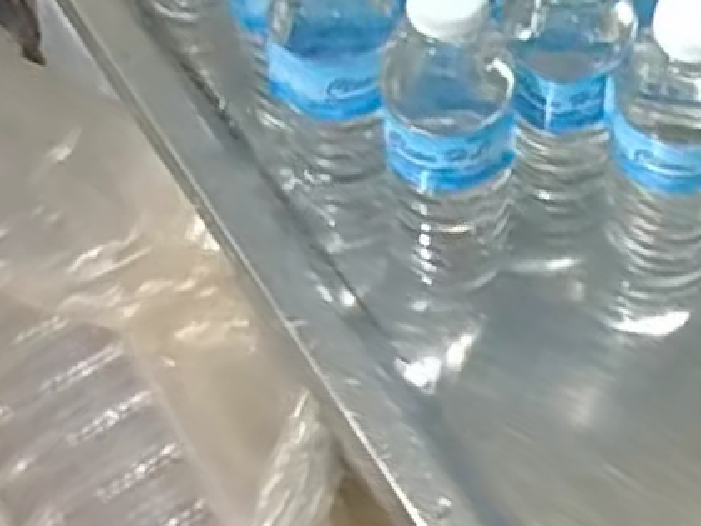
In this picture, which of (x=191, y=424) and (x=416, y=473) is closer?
(x=416, y=473)

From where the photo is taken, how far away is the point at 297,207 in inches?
23.98

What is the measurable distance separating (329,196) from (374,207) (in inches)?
0.94

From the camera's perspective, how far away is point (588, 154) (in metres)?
0.568

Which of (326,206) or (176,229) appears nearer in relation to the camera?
(326,206)

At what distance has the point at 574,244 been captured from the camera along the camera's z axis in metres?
0.598

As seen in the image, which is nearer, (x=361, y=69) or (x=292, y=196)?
(x=361, y=69)

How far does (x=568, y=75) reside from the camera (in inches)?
19.62

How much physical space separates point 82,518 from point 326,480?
38.3 cm

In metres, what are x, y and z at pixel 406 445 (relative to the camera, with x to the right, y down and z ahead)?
(0.025, 0.080, 0.536)

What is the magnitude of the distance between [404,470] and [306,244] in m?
0.131

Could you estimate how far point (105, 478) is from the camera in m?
1.077

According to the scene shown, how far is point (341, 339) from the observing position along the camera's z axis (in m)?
0.570

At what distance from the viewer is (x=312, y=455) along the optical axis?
2.442ft

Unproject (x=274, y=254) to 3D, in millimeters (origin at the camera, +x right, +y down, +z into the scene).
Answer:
(-37, -4, 593)

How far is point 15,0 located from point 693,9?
114.8 cm

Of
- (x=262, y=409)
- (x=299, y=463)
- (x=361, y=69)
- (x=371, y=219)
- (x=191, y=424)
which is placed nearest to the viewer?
(x=361, y=69)

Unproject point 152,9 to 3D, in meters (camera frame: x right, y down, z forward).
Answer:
(-0.118, -0.152, 0.720)

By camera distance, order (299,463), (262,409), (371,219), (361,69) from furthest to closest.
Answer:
(262,409) → (299,463) → (371,219) → (361,69)

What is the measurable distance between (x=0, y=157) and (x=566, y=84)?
2.141 ft

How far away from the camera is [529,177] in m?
0.574

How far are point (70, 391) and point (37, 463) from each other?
0.230 feet

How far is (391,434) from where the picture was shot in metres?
0.541
